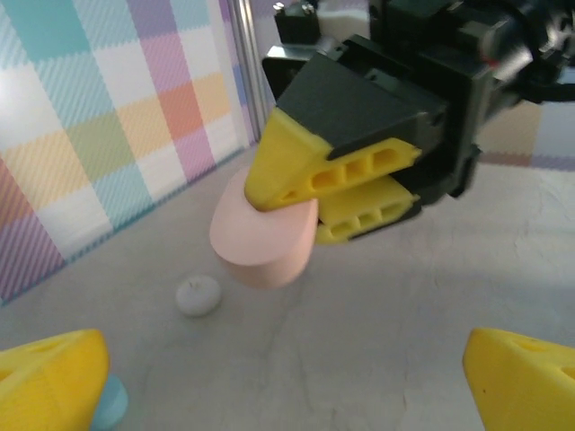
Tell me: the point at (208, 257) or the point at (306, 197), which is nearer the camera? The point at (306, 197)
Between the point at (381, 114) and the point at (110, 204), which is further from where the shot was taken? The point at (110, 204)
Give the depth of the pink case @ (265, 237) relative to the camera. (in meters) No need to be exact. 0.13 meters
